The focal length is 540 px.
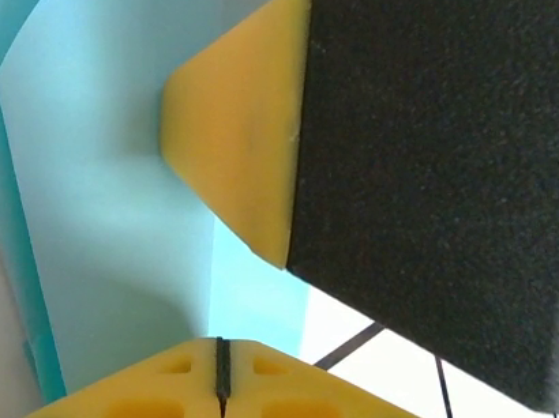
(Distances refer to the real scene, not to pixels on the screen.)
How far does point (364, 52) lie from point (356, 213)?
0.018 metres

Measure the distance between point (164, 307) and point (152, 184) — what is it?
2.6 cm

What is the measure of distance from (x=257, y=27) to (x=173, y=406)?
5.1 centimetres

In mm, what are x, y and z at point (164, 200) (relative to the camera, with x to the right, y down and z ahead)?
(-25, -2, 113)

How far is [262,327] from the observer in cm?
13.4

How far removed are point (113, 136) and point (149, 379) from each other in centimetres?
4.9

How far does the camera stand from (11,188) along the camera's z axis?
0.089m

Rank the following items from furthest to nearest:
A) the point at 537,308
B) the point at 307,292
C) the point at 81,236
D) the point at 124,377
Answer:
the point at 307,292 → the point at 81,236 → the point at 124,377 → the point at 537,308

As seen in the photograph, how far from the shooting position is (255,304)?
132 millimetres

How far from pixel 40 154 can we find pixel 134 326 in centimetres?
3.8

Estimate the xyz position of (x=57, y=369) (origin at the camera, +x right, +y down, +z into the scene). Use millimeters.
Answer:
(-39, 29, 94)

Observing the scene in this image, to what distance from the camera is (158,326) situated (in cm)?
11.0

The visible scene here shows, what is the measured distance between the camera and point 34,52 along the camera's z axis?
91 millimetres

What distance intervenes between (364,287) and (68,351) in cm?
6.0

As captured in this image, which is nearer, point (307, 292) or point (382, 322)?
point (382, 322)

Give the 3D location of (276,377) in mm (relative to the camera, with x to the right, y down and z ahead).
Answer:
(-1, 24, 79)

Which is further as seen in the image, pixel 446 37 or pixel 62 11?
pixel 62 11

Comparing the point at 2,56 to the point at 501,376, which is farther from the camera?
the point at 2,56

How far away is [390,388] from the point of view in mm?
175

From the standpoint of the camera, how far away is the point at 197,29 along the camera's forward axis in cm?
12.3

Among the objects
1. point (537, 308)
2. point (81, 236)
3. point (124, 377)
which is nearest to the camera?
point (537, 308)

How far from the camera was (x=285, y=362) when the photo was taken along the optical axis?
84 mm

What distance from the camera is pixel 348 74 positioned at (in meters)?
0.061
